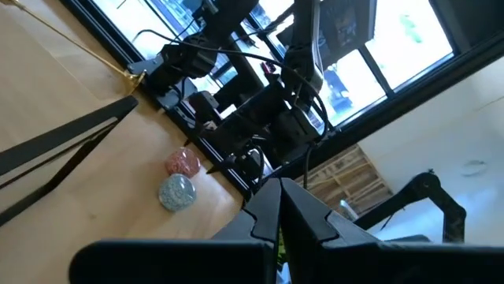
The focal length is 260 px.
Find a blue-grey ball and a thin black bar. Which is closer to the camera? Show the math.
Blue-grey ball: pixel (177, 190), depth ≈ 43.2 cm
Thin black bar: pixel (24, 153), depth ≈ 14.5 cm
Compare the depths: 14.5 < 43.2
Answer: thin black bar
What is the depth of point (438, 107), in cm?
269.2
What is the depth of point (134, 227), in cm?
37.3
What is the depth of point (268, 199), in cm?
8.1
